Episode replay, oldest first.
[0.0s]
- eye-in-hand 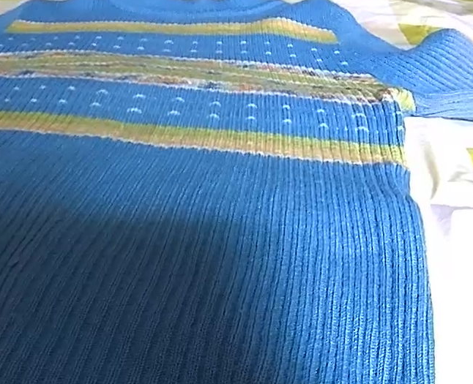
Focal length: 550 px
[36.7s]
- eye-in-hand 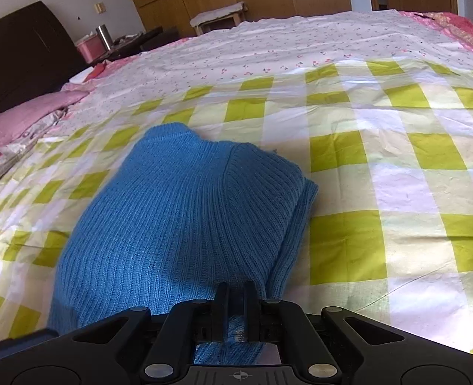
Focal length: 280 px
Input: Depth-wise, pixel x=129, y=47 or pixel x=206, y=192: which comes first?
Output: Pixel x=206, y=192.
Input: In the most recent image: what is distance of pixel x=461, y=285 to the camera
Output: 134 millimeters.
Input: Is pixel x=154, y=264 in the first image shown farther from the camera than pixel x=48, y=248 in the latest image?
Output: Nope.
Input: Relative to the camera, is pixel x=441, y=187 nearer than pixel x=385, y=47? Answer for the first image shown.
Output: Yep.
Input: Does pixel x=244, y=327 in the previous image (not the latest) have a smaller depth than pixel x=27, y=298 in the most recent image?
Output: Yep.
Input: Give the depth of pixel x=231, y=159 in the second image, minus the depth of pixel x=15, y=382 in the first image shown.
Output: 49 millimeters.
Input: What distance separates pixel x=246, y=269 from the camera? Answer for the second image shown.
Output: 142 millimeters.
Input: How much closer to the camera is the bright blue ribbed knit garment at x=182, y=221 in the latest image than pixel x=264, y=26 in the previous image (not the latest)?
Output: 244 millimeters.
